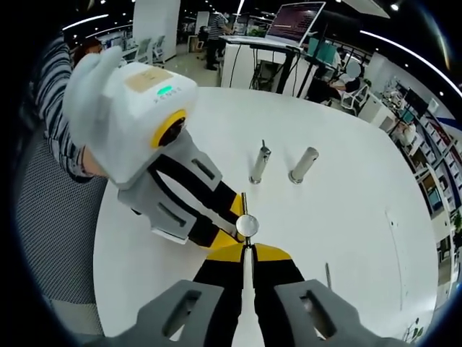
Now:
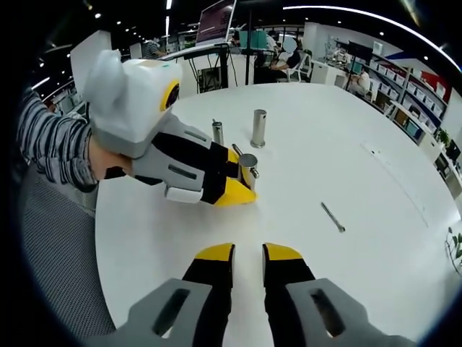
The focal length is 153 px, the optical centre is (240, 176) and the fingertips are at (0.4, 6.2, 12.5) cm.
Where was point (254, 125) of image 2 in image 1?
[301, 161]
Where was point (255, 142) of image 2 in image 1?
[294, 176]
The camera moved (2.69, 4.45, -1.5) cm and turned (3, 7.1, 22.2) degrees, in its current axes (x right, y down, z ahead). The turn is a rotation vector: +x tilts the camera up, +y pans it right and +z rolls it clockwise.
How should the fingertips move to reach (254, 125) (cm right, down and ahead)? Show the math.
Match in image 1: (301, 161)
Lens distortion: small
Without the rotation = (301, 161) rotated by (-3, -7.1, -22.2) degrees = (272, 152)
Parallax in y = 152 - 125 = 27 px
Pixels from centre = 152 - 176 = -24 px
Depth = (focal length * move down - pixels from centre * move ahead) / parallax = (153 * 4.45 - (-24) * (-1.5)) / 27 = (680.85 - 36) / 27 = 644.85 / 27 = 23.9 cm
Right of the camera: about 2.3 cm
Down from the camera: about -8.4 cm
Offset = (right, down, depth) - fingertips = (2.3, -8.4, 23.9) - (0.4, 6.2, 12.5) = (1.9, -14.6, 11.4) cm
If I closed now, would that point be between the fingertips? no
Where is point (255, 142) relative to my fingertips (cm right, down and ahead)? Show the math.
Match in image 1: (294, 176)
Lens distortion: small
Without the rotation = (294, 176) rotated by (-3, -7.1, -22.2) degrees = (272, 168)
Parallax in y = 168 - 142 = 26 px
Pixels from centre = 168 - 176 = -8 px
Depth = (focal length * move down - pixels from centre * move ahead) / parallax = (153 * 4.45 - (-8) * (-1.5)) / 26 = (680.85 - 12) / 26 = 668.85 / 26 = 25.7 cm
Right of the camera: about 2.7 cm
Down from the camera: about -5.9 cm
Offset = (right, down, depth) - fingertips = (2.7, -5.9, 25.7) - (0.4, 6.2, 12.5) = (2.3, -12.1, 13.2) cm
If I closed now, would that point be between the fingertips? no
